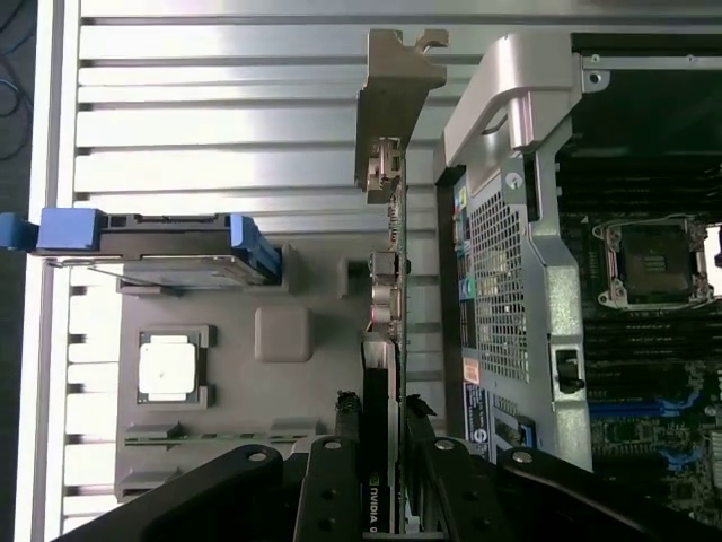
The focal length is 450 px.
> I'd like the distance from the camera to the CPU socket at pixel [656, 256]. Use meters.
Looks like 0.366m.
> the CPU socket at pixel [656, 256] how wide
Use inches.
Probably around 3.2in.
